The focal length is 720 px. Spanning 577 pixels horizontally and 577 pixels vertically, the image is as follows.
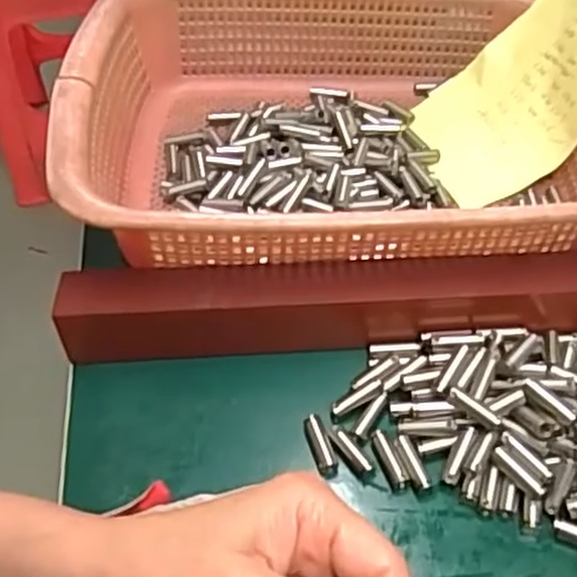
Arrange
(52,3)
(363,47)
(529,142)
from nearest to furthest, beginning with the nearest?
(529,142) < (363,47) < (52,3)

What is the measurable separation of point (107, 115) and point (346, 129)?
0.141 meters

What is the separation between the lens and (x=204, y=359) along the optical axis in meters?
0.353

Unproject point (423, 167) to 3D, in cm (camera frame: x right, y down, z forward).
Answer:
(8.1, -7.3, 42.1)

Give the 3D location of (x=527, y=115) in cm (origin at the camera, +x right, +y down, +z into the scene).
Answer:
(14.8, -10.7, 42.3)

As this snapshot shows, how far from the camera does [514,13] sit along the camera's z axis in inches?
17.54

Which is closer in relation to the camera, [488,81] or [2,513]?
[2,513]

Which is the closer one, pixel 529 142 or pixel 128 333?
pixel 128 333

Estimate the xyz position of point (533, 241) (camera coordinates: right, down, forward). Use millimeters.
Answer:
(120, -23, 342)

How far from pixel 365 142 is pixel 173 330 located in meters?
0.172

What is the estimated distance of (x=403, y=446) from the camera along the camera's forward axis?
0.315m

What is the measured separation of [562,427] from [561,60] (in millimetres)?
231

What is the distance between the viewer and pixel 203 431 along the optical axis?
0.326m

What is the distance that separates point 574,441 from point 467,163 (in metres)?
0.193

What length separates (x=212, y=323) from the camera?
0.334 m

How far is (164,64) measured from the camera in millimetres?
458

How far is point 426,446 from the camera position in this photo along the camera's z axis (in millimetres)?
316

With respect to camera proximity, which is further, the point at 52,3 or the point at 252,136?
the point at 52,3

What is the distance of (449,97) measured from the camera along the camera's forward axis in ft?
1.497

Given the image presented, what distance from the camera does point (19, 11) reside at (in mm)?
1237

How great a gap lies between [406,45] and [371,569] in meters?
0.347

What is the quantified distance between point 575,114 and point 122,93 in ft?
0.862

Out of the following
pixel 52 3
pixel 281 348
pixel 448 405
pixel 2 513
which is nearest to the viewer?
pixel 2 513
